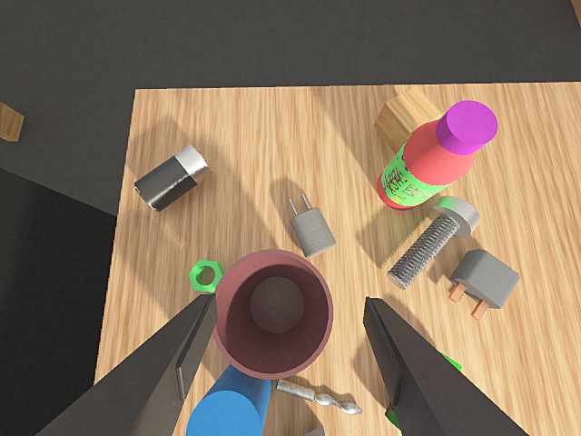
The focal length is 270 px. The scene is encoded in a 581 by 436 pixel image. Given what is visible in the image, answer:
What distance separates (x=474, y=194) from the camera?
266mm

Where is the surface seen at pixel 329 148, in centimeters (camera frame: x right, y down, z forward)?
(4.0, -7.1, 27.8)

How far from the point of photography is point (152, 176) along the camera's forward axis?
235 millimetres

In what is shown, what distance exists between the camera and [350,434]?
0.216 m

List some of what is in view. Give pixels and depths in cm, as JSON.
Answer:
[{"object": "battery", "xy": [172, 178], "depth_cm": 23.7}, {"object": "bolt", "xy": [434, 237], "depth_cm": 22.7}, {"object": "cylinder", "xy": [231, 406], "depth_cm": 14.6}, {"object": "charger", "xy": [311, 231], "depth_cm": 23.1}, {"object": "nut", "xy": [199, 271], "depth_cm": 23.9}, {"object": "bottle", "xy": [437, 155], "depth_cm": 17.9}]

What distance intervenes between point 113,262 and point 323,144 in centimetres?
22.9

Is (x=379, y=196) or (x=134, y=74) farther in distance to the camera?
(x=134, y=74)

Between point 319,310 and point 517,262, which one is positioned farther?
point 517,262

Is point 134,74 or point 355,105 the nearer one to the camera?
point 355,105

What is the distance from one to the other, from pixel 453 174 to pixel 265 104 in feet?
0.644

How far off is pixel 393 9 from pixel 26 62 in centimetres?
178.3

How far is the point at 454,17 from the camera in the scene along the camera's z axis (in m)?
1.357

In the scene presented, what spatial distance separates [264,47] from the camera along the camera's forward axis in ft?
4.293

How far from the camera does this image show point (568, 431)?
8.53 inches

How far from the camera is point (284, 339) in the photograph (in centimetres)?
21.3

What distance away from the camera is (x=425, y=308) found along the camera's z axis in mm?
240

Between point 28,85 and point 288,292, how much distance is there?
170.4 cm

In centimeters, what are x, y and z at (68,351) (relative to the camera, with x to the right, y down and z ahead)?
(-52.0, 31.4, 64.1)
